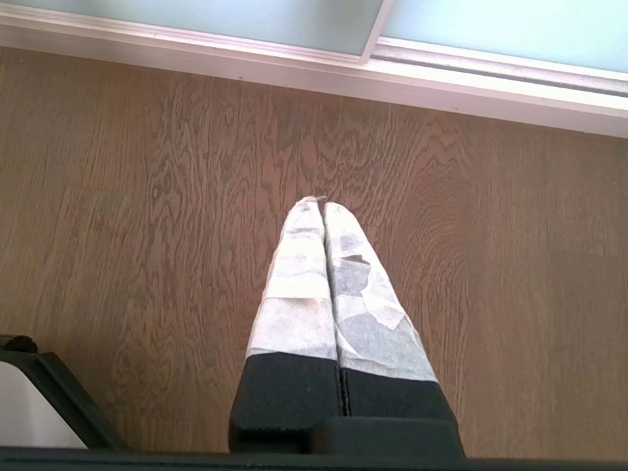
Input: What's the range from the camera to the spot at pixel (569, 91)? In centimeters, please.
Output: 69.7 cm
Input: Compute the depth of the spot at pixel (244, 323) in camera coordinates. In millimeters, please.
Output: 628 mm
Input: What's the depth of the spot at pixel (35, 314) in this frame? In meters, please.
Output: 0.584 m
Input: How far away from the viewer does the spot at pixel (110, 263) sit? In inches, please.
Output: 24.2 in
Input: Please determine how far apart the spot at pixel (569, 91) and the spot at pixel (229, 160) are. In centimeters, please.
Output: 55.1 cm
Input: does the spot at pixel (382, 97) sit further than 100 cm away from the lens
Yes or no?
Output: no
